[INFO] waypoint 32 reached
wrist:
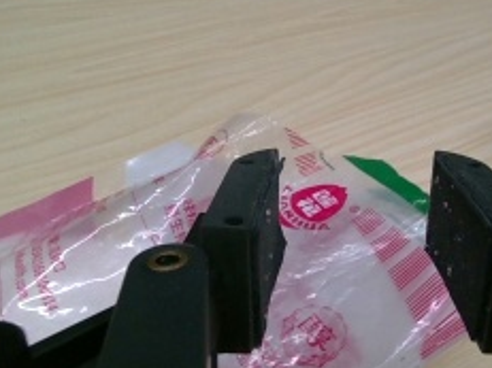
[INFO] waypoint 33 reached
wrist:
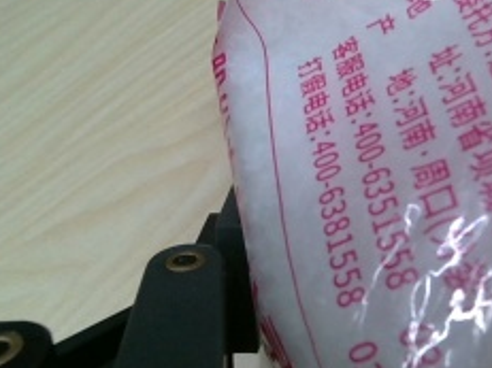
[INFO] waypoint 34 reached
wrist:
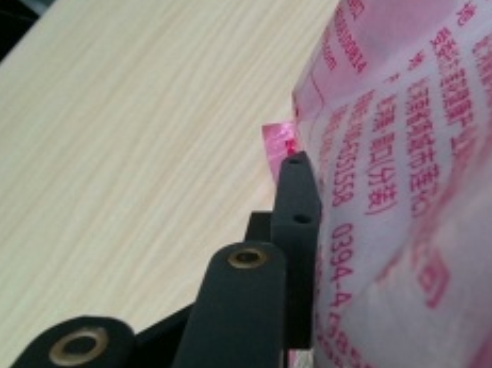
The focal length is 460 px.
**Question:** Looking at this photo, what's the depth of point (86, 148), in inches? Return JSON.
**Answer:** {"answer_in": 11.4}

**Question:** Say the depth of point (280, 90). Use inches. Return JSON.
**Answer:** {"answer_in": 8.6}

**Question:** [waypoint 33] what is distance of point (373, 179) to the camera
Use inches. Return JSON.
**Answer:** {"answer_in": 2.5}

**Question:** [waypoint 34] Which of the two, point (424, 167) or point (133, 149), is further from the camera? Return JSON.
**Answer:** {"answer": "point (133, 149)"}

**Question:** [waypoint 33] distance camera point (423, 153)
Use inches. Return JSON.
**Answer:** {"answer_in": 2.4}

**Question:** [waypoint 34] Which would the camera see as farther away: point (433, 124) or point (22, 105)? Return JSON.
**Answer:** {"answer": "point (22, 105)"}

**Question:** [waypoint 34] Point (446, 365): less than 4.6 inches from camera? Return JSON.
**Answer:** {"answer": true}

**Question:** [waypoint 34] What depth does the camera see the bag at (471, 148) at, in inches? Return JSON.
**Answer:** {"answer_in": 2.6}

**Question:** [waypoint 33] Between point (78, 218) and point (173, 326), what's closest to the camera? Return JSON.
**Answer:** {"answer": "point (173, 326)"}

